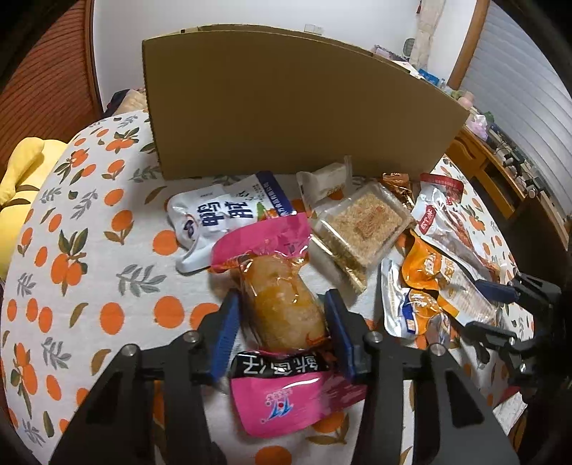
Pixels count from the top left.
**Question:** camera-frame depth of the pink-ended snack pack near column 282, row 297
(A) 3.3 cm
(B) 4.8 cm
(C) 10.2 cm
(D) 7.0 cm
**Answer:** (C) 10.2 cm

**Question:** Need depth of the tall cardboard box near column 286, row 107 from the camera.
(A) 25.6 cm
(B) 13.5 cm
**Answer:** (B) 13.5 cm

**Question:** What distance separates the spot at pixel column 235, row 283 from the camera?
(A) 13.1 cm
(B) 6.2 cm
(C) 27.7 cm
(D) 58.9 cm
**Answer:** (A) 13.1 cm

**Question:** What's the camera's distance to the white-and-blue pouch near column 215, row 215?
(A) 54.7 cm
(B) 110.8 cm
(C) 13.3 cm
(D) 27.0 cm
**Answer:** (C) 13.3 cm

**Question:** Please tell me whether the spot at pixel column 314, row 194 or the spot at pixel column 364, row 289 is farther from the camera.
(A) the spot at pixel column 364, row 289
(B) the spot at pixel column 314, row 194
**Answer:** (B) the spot at pixel column 314, row 194

